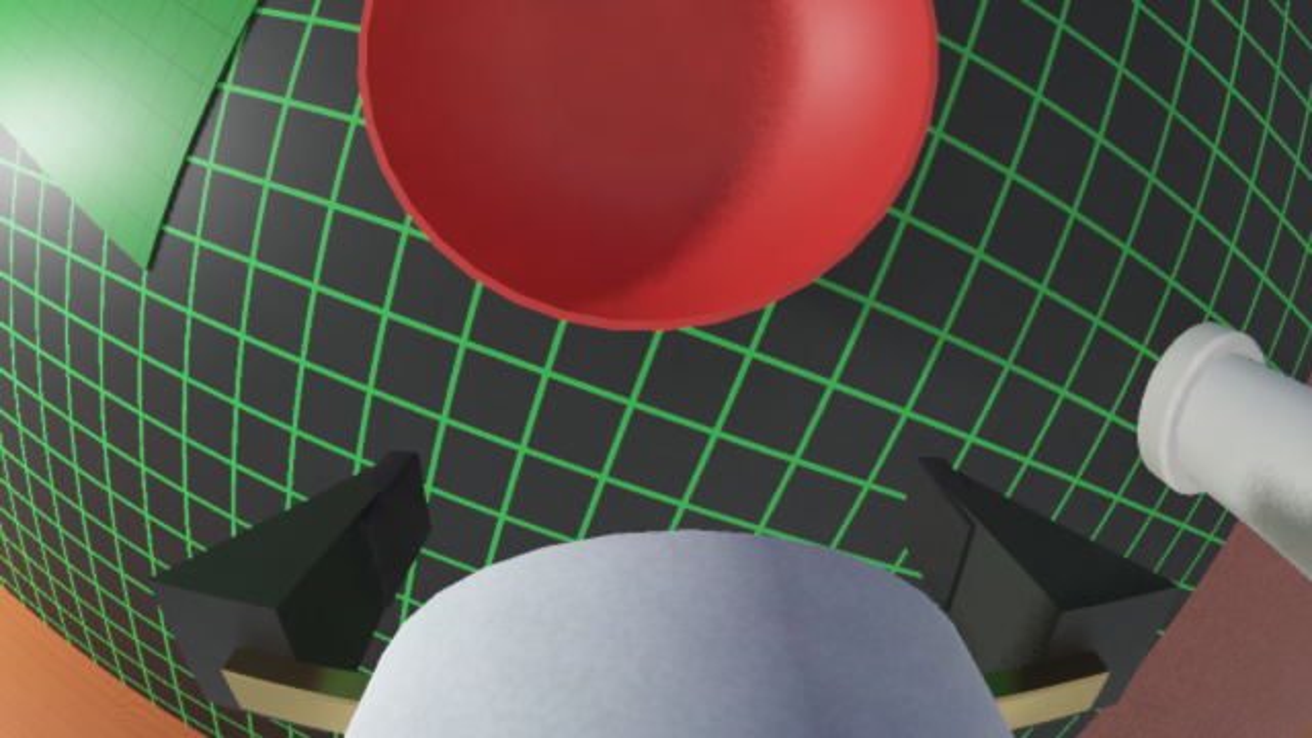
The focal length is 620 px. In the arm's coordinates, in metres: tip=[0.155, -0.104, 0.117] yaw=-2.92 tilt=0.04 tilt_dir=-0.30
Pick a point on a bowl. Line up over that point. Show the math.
Bowl: at (646, 142)
Going straight down, the gripper lands at: (671, 339)
Offset right in the picture ≈ -0.011 m
Offset up in the picture ≈ 0.076 m
Picture right, in the arm's axes = (cos(yaw), sin(yaw)) = (cos(-2.92), sin(-2.92)) = (-0.976, -0.220)
Picture up, in the arm's axes = (-sin(yaw), cos(yaw)) = (0.220, -0.976)
Move = offset right · picture right + offset up · picture up = -0.011 · (-0.976, -0.220) + 0.076 · (0.220, -0.976) = (0.027, -0.072) m
New position = tip + move = (0.155, -0.104) + (0.027, -0.072) = (0.182, -0.176) m
Length of the move = √(0.027² + (-0.072)²) = 0.077 m
Lined up before moving (within 0.02 m)? 0.077 ≥ 0.02, so no
